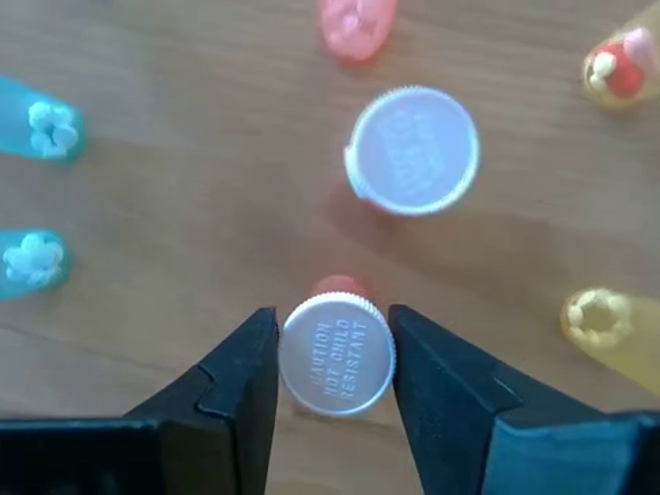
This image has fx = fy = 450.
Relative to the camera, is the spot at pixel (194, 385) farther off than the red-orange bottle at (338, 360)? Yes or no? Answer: no
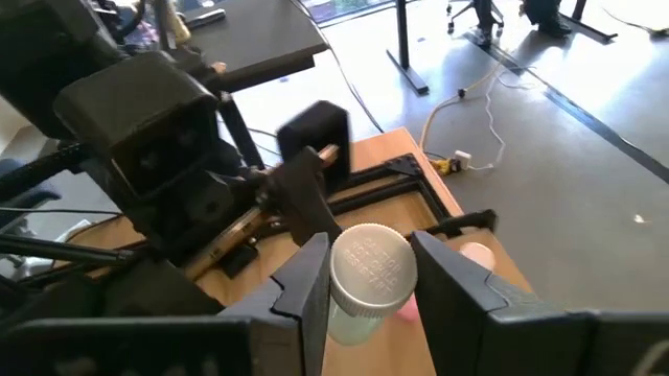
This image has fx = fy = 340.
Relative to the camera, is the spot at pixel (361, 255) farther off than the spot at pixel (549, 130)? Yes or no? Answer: no
